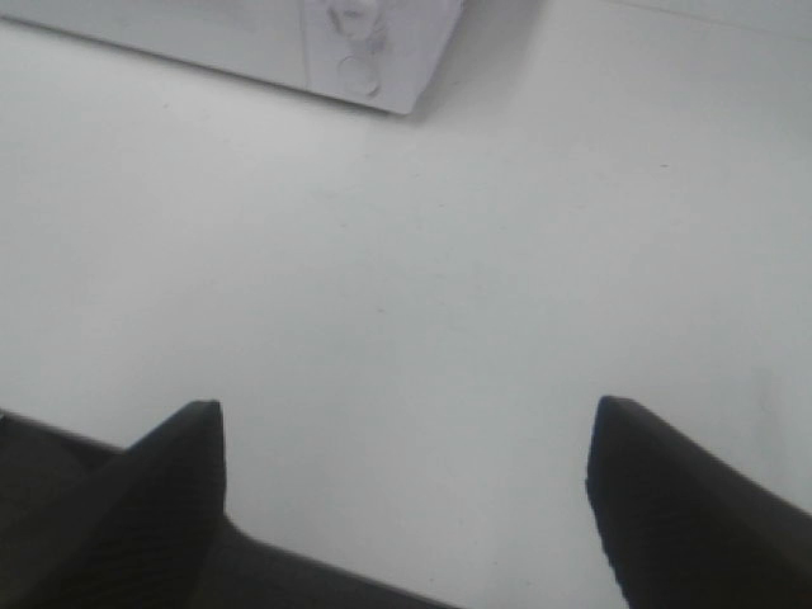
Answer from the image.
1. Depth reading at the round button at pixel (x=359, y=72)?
Approximately 51.5 cm.
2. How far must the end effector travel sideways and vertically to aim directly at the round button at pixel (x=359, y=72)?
Roughly 2.8 cm left and 4.5 cm up.
